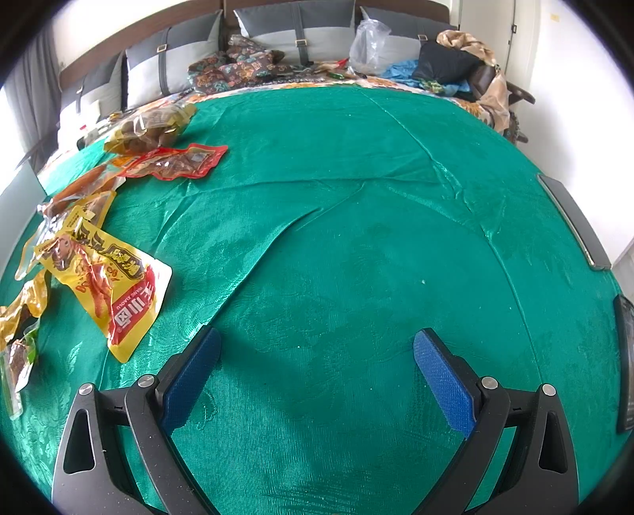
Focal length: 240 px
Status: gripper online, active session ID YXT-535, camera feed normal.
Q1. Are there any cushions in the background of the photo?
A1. Yes, there are.

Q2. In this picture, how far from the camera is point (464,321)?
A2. Roughly 116 mm.

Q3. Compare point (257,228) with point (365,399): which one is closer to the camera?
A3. Point (365,399) is closest.

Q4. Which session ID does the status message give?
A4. YXT-535

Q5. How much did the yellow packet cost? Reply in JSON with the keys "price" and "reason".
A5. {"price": null, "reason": "The photo doesn't show what the packet cost."}

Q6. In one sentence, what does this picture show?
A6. A two-fingered gripper is held open over a green sheet with several colourful food packets on the left, and cushions and a pile of fabric items in the background.

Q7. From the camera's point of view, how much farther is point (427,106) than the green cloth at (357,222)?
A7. 192 mm, approximately.

